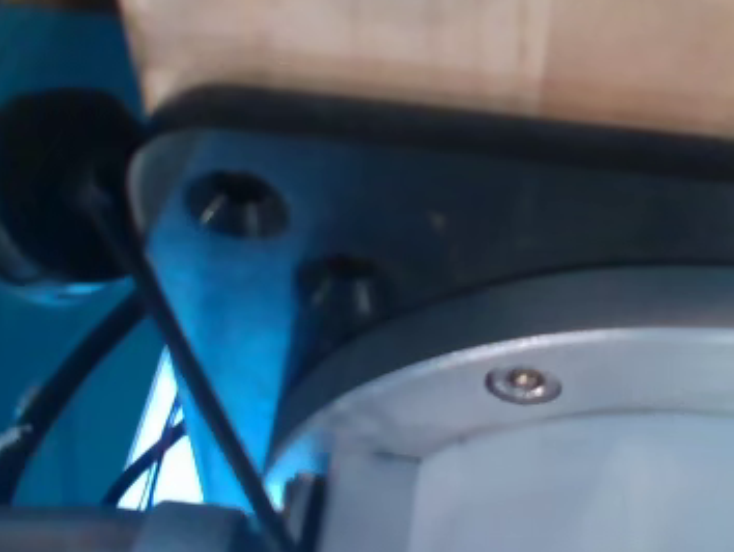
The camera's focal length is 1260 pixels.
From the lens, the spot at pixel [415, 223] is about 0.136 metres away.
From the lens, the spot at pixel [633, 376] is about 0.138 metres away.
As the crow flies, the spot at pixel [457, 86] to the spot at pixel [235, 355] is 0.054 metres.
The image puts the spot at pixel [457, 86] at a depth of 0.126 metres.
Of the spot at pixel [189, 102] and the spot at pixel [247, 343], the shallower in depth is the spot at pixel [189, 102].
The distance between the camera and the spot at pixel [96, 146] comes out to 0.148 metres.
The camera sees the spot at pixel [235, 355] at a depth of 0.163 metres.
